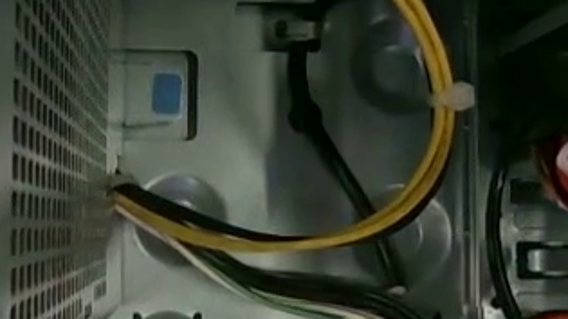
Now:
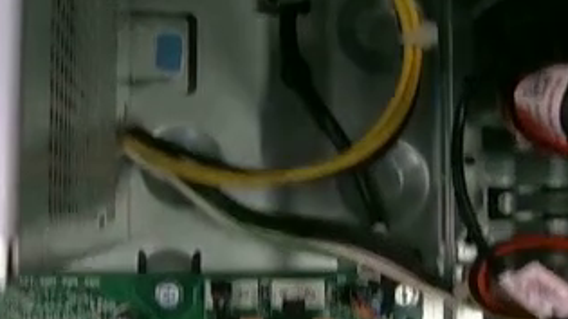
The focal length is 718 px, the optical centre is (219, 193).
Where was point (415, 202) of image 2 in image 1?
[436, 258]
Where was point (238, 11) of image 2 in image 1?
[242, 48]
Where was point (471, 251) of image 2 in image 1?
[497, 314]
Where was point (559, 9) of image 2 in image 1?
out of view
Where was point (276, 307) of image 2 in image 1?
out of view
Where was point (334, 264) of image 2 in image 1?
out of view
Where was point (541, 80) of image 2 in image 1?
out of view
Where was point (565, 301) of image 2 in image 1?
out of view
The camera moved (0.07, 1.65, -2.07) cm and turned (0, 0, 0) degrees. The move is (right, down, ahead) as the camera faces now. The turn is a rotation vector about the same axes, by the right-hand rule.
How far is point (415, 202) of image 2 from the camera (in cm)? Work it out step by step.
Same point in image 1: (436, 258)
Lens distortion: small
With the camera's turn undone = (436, 258) rotated by (0, 0, 0) degrees = (436, 258)
Shift in y = 258 − 202 = 56 px
Pixels from centre = 258 − 193 = 65 px
Depth = (focal length × move down − pixels from centre × move ahead) ÷ shift = (718 × 1.65 − 65 × (-2.07)) ÷ 56 = (1184.7 − (-134.55)) ÷ 56 = 1319.25 ÷ 56 = 23.6 cm
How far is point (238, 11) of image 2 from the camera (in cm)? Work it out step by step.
Same point in image 1: (242, 48)
Lens distortion: small
With the camera's turn undone = (242, 48) rotated by (0, 0, 0) degrees = (242, 48)
Shift in y = 48 − 11 = 37 px
Pixels from centre = 48 − 193 = -145 px
Depth = (focal length × move down − pixels from centre × move ahead) ÷ shift = (718 × 1.65 − (-145) × (-2.07)) ÷ 37 = (1184.7 − 300.15) ÷ 37 = 884.55 ÷ 37 = 23.9 cm
